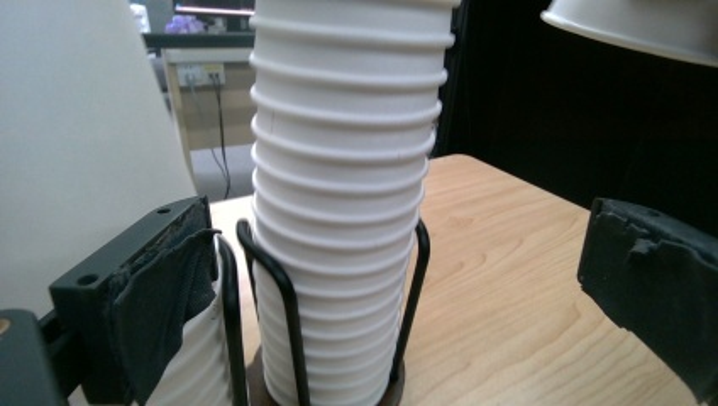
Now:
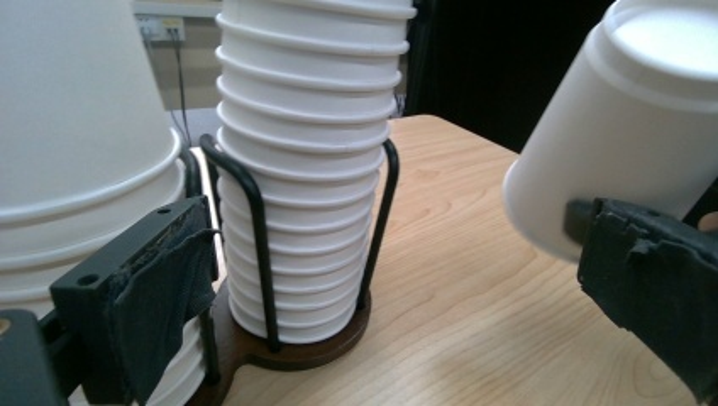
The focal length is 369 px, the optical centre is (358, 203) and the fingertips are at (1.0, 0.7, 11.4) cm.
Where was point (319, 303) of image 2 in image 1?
[351, 367]
